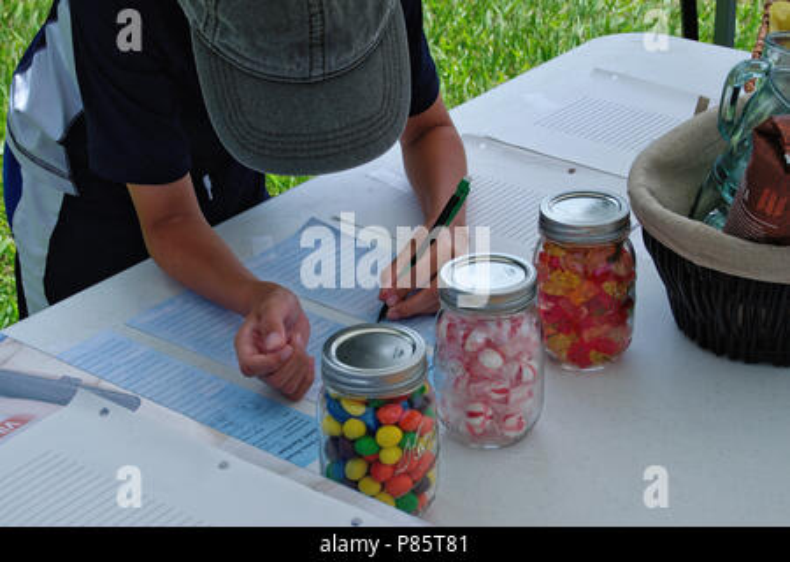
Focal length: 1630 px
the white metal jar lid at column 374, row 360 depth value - 3.5 ft.
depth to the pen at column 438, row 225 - 4.5 ft.
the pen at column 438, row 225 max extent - 0.5 ft.
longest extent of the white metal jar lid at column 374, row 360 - 0.2 ft.
